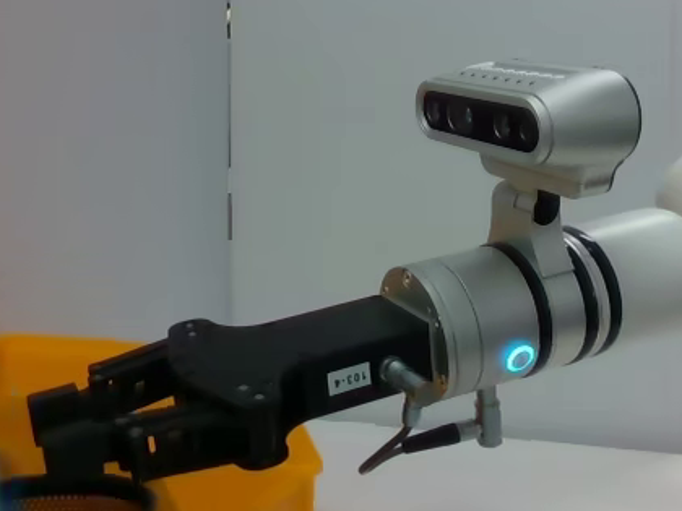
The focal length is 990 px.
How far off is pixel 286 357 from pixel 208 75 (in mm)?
544

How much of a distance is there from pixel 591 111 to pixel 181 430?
0.18 meters

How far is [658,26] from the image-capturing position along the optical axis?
2.526 ft

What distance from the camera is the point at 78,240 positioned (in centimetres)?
69.0

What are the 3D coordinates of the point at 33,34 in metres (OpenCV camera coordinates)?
(-0.200, -0.144, 0.637)

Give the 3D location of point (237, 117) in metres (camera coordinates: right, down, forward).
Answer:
(-0.094, -0.126, 0.896)

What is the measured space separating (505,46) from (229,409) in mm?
542

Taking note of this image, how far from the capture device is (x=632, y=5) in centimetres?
77.5

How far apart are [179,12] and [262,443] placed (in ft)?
1.79

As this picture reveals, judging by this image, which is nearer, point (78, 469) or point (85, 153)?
point (78, 469)

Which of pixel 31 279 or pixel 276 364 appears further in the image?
pixel 31 279

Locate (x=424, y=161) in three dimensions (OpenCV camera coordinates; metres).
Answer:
(0.071, -0.080, 0.840)

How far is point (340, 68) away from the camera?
0.86m

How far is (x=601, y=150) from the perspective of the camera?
350 mm

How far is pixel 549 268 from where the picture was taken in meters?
0.38

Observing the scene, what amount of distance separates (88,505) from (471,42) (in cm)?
55.6

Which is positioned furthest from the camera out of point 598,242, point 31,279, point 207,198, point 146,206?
point 207,198

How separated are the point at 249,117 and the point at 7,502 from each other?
56.5 centimetres

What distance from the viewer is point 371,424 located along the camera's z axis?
33.62 inches

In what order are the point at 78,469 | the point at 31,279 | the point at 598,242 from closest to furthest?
the point at 78,469 < the point at 598,242 < the point at 31,279

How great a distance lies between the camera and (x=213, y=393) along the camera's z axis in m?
0.35

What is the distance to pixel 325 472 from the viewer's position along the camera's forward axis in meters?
0.71

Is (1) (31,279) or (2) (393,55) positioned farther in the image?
(2) (393,55)
